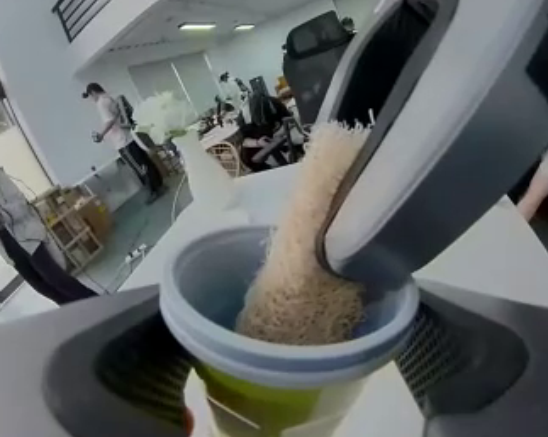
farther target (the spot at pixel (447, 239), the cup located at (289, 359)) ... the spot at pixel (447, 239)
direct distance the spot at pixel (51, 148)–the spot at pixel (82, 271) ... 2.01 metres
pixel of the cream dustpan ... not in frame
